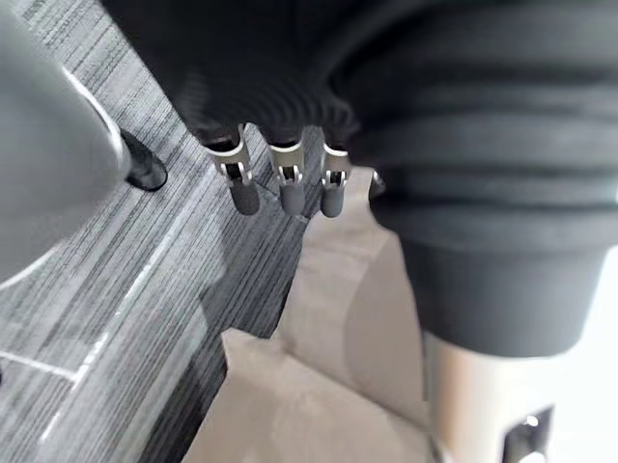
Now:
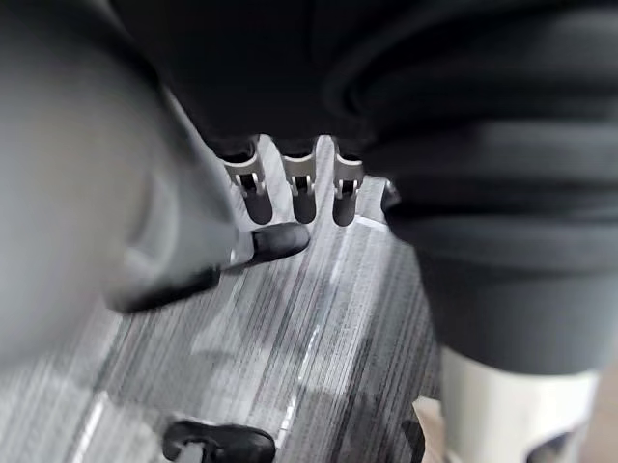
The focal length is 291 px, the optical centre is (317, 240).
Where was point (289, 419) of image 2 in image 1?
[95, 353]
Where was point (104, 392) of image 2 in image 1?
out of view
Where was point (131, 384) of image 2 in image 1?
out of view
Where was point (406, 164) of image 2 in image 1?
on the gripper
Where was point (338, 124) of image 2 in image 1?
on the gripper
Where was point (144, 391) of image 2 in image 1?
out of view
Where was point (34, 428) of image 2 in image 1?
out of view
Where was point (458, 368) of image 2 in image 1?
on the gripper
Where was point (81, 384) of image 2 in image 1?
out of view
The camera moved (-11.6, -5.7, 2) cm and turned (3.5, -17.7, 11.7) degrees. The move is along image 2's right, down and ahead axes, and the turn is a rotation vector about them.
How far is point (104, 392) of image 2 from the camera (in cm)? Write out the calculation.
Same point in image 1: out of view, so can't triangulate
Depth ≈ 56.9 cm
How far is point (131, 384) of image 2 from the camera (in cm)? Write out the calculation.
Same point in image 1: out of view, so can't triangulate
Depth ≈ 57.4 cm
